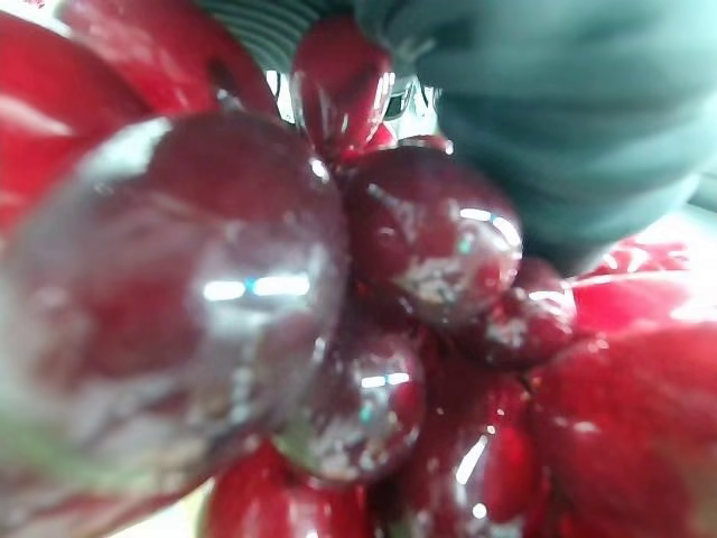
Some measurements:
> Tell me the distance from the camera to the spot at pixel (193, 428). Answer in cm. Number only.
5
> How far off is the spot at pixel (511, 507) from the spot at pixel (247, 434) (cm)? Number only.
5
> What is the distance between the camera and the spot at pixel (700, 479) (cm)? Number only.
5
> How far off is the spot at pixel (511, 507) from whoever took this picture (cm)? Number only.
6
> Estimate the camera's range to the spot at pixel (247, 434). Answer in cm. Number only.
5
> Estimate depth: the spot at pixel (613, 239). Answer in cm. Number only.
7
